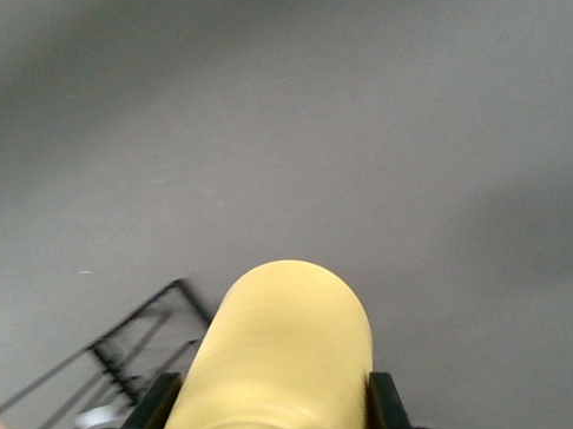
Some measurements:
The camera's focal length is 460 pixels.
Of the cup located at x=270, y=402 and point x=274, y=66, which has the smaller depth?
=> cup located at x=270, y=402
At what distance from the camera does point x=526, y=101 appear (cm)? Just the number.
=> 32.5
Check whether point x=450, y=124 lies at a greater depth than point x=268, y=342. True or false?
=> true
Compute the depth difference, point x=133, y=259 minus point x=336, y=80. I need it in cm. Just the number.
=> 7.8
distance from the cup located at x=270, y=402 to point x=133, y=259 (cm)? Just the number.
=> 35.2
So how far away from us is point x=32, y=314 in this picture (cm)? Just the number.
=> 48.1
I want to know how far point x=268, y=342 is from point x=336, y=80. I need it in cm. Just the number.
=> 26.7
